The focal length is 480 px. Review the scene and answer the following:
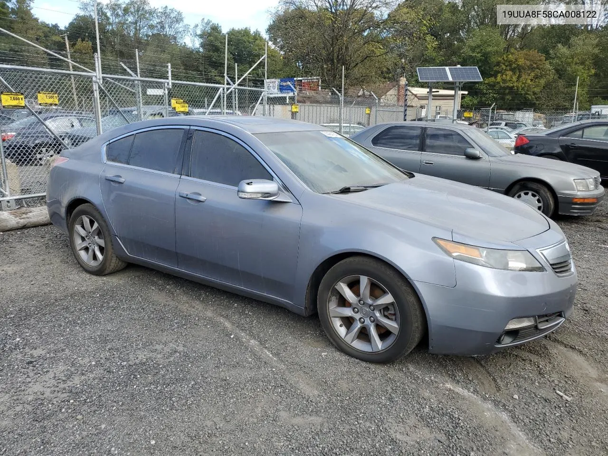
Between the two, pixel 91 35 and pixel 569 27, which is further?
pixel 569 27

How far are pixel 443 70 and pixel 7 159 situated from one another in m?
13.3

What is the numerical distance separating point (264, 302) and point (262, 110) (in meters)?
9.77

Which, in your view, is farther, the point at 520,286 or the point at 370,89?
the point at 370,89

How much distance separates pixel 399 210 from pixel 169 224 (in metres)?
1.92

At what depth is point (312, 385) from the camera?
293cm

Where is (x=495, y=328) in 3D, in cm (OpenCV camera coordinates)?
(111, 58, 280)

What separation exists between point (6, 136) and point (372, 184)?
25.5 ft

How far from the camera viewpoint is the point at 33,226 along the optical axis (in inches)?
259

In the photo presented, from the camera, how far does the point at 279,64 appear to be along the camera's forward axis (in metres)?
42.9

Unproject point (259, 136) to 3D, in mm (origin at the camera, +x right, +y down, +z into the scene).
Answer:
(-354, -725, 3801)

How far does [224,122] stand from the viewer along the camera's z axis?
399 centimetres

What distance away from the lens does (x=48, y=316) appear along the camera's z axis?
12.7 feet

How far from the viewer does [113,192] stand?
4363mm

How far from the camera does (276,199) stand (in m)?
3.40

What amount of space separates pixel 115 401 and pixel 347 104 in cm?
1583

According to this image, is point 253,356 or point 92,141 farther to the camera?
point 92,141

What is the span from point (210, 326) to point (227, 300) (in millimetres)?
509

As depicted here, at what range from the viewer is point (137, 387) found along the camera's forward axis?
2.89m

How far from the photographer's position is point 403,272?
9.46 feet

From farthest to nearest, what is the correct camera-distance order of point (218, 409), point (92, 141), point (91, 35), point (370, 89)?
point (91, 35), point (370, 89), point (92, 141), point (218, 409)

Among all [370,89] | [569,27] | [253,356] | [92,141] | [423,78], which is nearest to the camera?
[253,356]

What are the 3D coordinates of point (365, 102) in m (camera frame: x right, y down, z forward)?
(2.39, -4.82, 18.55)
